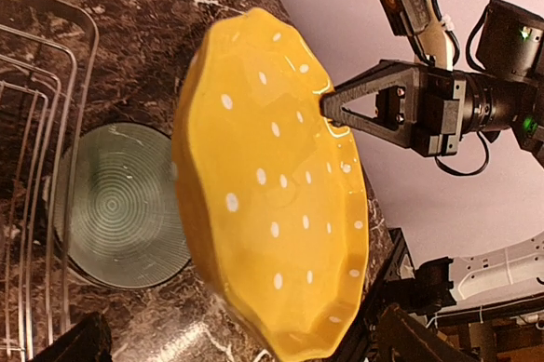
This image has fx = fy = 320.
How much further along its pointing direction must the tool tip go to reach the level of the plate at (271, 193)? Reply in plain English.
Around 7.4 cm forward.

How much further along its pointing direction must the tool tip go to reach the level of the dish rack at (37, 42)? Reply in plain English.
Around 21.4 cm forward.

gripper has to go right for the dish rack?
no

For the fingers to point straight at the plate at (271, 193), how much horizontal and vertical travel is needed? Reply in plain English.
1.4 cm right and 0.9 cm up, then it's aligned.

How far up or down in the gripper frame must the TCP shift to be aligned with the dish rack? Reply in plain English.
Jog 9.0 cm up.

